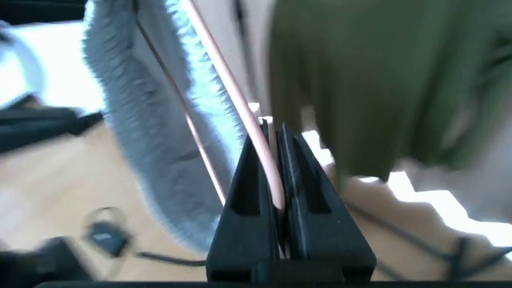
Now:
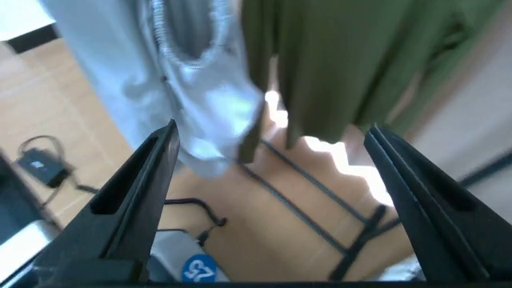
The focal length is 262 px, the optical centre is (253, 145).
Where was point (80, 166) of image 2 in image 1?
[140, 233]
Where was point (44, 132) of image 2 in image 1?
[108, 203]
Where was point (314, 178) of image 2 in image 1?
[373, 214]
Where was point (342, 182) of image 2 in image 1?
[405, 213]
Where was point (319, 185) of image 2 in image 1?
[381, 222]
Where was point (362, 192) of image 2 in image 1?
[433, 222]
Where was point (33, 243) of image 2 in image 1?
out of view
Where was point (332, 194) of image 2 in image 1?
[399, 231]
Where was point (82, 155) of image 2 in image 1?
[140, 222]
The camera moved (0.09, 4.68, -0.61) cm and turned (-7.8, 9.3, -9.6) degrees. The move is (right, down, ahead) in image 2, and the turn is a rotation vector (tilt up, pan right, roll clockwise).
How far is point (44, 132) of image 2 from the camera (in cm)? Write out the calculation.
In image 1: (108, 203)
Lens distortion: small
With the camera's turn undone = (108, 203) rotated by (7.8, -9.3, 9.6) degrees = (44, 140)
Shift in y = 140 - 132 = 8 px, too small to triangulate
Depth by eye: about 130.4 cm
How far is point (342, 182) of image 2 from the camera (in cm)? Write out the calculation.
In image 1: (405, 213)
Lens distortion: small
With the camera's turn undone = (405, 213) rotated by (7.8, -9.3, 9.6) degrees = (340, 191)
Shift in y = 191 - 182 = 9 px, too small to triangulate
Depth by eye: about 108.6 cm
